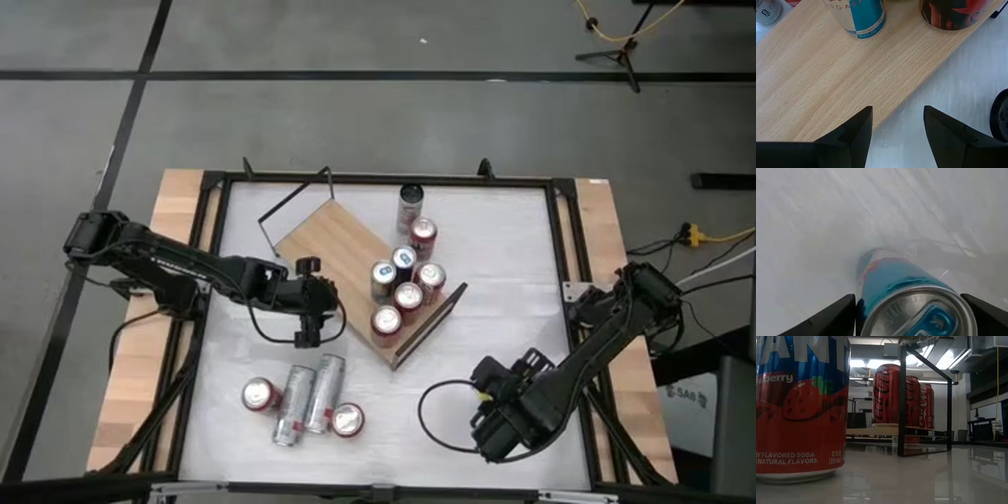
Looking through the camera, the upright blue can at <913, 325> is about eight centimetres away.
